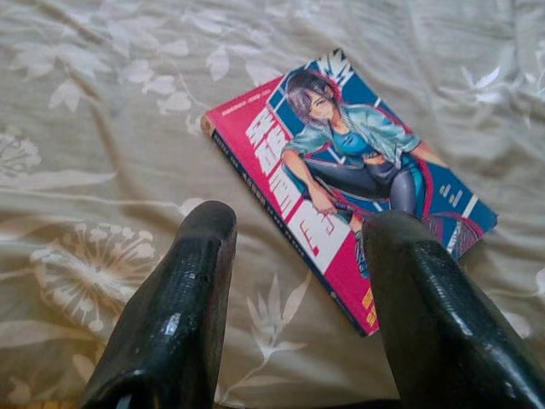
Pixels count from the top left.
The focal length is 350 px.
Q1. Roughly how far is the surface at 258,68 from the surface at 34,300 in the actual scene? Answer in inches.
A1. 9.7in

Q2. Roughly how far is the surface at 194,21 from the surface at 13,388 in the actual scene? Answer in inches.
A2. 12.4in

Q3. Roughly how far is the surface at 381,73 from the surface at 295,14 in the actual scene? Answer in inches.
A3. 4.2in

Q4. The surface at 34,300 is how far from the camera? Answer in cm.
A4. 20.9cm

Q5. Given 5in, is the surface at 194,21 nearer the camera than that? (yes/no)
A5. no

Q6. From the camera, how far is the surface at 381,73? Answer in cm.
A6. 33.1cm

